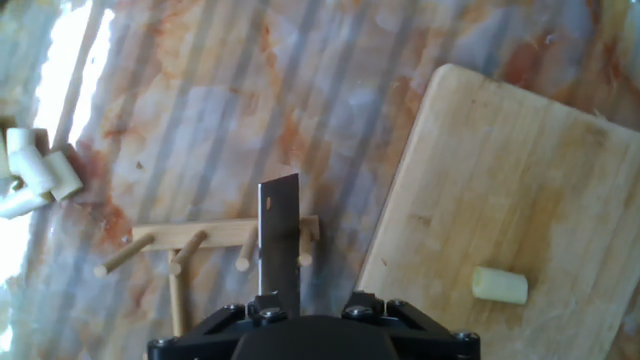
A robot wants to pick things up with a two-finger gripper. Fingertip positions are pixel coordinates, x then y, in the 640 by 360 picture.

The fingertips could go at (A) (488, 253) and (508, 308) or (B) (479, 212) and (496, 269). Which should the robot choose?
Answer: A

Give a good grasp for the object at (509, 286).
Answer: [[491, 308], [501, 254]]

